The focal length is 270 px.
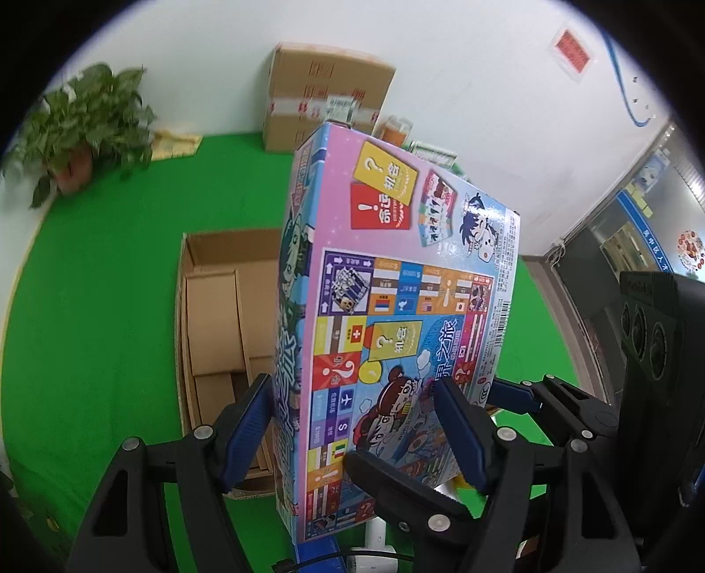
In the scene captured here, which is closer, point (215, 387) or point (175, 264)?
point (215, 387)

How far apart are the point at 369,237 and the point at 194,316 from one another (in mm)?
301

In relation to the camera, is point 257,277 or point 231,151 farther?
point 231,151

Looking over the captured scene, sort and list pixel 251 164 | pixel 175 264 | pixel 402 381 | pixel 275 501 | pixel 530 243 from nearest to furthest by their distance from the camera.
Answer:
pixel 402 381 → pixel 275 501 → pixel 175 264 → pixel 251 164 → pixel 530 243

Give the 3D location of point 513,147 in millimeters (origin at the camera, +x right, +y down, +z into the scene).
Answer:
(682, -659, 860)

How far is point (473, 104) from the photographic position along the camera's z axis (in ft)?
2.182

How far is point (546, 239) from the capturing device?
5.559 ft

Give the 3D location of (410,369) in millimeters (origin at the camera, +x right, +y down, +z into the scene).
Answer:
(23, 27, 106)

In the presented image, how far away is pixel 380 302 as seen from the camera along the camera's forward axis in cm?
9.2

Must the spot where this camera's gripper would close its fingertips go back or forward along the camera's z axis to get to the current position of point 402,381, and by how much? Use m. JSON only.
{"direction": "back", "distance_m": 0.026}

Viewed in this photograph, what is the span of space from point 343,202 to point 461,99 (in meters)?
0.926

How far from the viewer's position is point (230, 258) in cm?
39.4

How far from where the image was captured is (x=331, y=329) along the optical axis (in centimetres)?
8.5

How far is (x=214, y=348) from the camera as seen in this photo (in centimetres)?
29.5

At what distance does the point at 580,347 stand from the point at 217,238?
102.62 inches

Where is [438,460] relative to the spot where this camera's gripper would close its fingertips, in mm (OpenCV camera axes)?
(51, 58, 4)

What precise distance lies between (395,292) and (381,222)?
0.082ft

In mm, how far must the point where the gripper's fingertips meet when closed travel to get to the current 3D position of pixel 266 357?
258

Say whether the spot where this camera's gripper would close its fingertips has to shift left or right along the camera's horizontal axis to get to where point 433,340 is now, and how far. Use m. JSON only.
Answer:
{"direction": "right", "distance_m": 0.034}

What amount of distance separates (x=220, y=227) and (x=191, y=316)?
0.228 metres

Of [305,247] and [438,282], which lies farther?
[438,282]

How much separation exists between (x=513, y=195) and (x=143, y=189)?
60.06 inches

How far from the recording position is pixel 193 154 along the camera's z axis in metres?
0.538

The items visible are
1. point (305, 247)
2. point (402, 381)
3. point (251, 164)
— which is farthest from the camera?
point (251, 164)

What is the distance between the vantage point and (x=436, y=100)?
645 millimetres

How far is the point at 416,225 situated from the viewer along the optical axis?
0.094m

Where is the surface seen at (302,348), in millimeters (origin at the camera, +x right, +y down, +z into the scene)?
(-15, 14, 81)
